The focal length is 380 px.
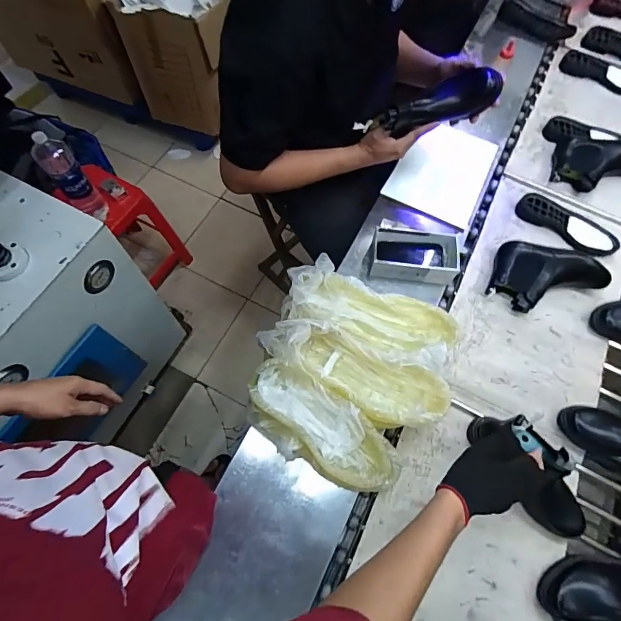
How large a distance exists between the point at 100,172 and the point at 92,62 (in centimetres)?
77.1

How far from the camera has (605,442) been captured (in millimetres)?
729

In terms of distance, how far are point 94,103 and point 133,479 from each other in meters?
2.05

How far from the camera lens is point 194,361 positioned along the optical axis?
1.51 meters

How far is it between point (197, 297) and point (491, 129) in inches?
46.97

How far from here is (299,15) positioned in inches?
23.17

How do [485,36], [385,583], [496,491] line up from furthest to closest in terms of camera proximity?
[485,36] > [496,491] > [385,583]

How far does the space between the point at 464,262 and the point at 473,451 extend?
19.31 inches

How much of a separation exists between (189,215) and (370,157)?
1.21 metres

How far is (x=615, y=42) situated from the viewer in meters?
1.26

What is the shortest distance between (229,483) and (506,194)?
0.95m

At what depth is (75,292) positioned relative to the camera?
0.84 metres

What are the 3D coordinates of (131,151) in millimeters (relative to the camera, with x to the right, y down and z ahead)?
(-910, -809, 1934)

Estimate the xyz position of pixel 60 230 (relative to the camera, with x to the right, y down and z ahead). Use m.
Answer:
(-0.524, -0.169, 0.798)

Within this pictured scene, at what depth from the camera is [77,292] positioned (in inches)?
33.11

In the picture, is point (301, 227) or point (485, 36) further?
point (485, 36)

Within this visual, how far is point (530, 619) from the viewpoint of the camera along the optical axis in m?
0.64

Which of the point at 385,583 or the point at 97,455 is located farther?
the point at 97,455

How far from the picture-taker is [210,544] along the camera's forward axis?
64.0cm

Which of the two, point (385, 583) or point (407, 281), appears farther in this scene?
point (407, 281)

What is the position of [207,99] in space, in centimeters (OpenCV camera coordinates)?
(-43.3, -88.4, 159.7)

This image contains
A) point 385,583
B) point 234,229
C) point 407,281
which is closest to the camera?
point 385,583

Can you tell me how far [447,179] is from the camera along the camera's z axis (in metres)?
0.92
